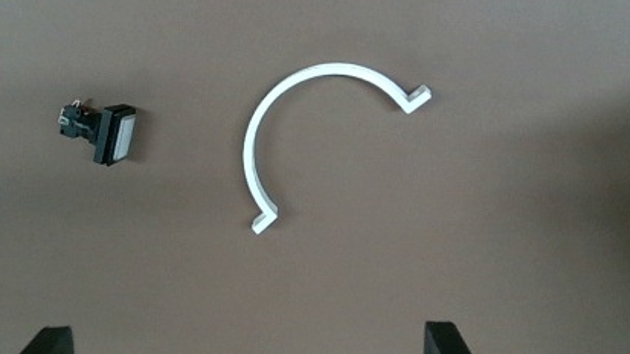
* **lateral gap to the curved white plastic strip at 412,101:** Right by 11.5 cm.
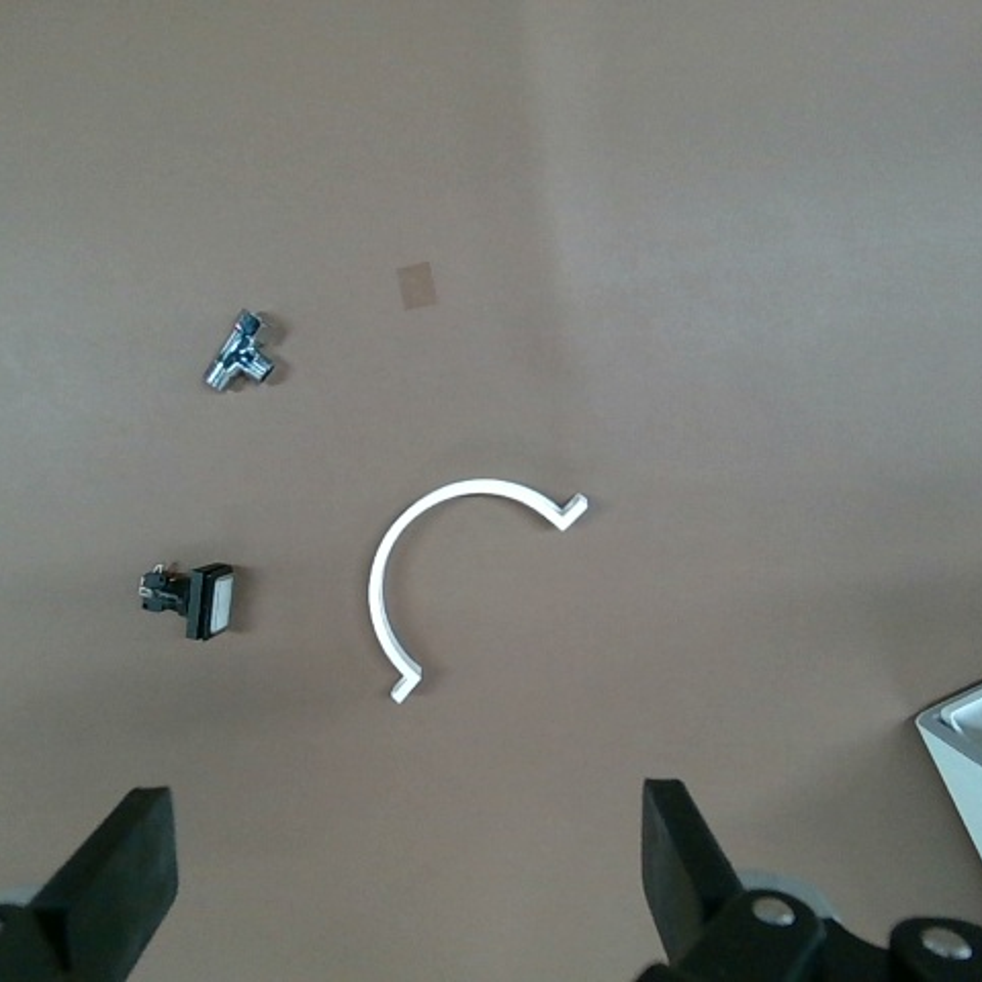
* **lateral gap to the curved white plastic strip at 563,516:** Right by 8.0 cm.
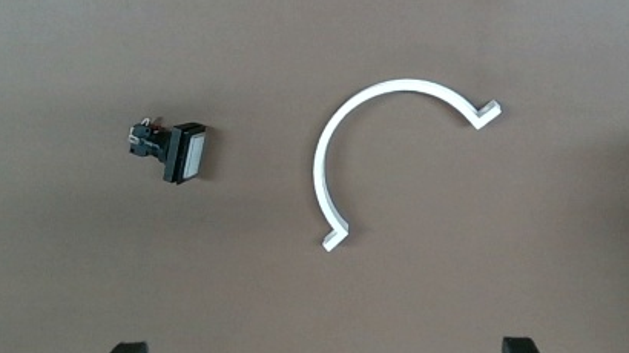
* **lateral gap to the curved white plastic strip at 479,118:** Right by 10.6 cm.
